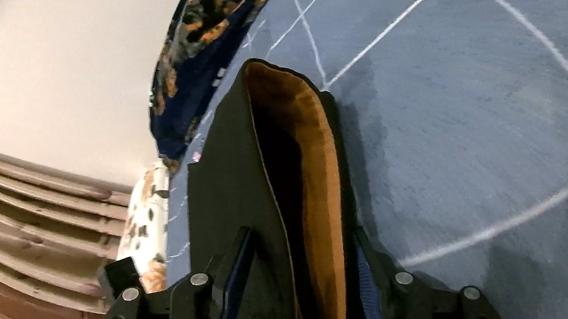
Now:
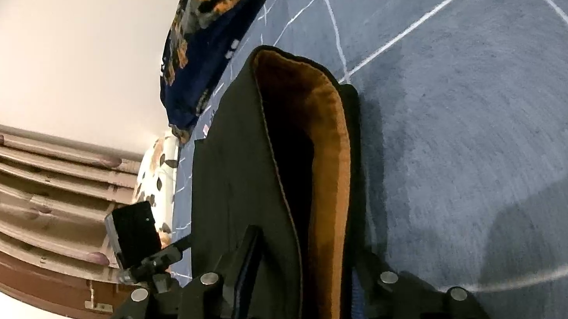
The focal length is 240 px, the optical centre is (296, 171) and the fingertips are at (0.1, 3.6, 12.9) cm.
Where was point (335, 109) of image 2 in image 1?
[316, 109]
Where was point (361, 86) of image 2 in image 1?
[339, 93]
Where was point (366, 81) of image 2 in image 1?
[342, 87]
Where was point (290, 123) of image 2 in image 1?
[278, 130]
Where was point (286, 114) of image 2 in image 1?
[275, 120]
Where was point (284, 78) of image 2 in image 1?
[270, 88]
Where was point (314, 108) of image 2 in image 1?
[298, 112]
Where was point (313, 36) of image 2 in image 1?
[295, 55]
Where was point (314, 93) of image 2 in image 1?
[297, 99]
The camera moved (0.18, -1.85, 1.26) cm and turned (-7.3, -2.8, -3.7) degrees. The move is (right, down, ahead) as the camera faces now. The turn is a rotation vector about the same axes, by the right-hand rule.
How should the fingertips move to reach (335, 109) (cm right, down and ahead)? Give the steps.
Match in image 1: (316, 109)
Lens distortion: small
With the camera's turn undone = (316, 109) rotated by (7.3, 2.8, 3.7) degrees = (334, 77)
Parallax in y = 77 - 109 = -32 px
Pixels from centre = 77 - 171 = -94 px
Depth = (focal length * move down - pixels from centre * move ahead) / parallax = (240 * (-1.85) - (-94) * 1.26) / (-32) = (-444 - (-118.44)) / (-32) = -325.56 / (-32) = 10.2 cm
Right of the camera = (x - centre x) * depth / focal length = (335 - 296) * 10.2 / 240 = 1.7 cm
Down from the camera = (y - centre y) * depth / focal length = (109 - 171) * 10.2 / 240 = -2.6 cm
From the fingertips = (right, down, depth) - fingertips = (1.7, -2.6, 10.2) - (0.1, 3.6, 12.9) = (1.6, -6.2, -2.7) cm
Is that point where the fingertips would close? no
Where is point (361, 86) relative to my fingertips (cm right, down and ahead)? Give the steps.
Match in image 1: (339, 93)
Lens distortion: small
With the camera's turn undone = (339, 93) rotated by (7.3, 2.8, 3.7) degrees = (360, 60)
Parallax in y = 60 - 86 = -26 px
Pixels from centre = 60 - 171 = -111 px
Depth = (focal length * move down - pixels from centre * move ahead) / parallax = (240 * (-1.85) - (-111) * 1.26) / (-26) = (-444 - (-139.86)) / (-26) = -304.14 / (-26) = 11.7 cm
Right of the camera ~ 3.4 cm
Down from the camera ~ -4.4 cm
From the fingertips = (right, down, depth) - fingertips = (3.4, -4.4, 11.7) - (0.1, 3.6, 12.9) = (3.3, -8.0, -1.2) cm
Is that point where the fingertips would close? no
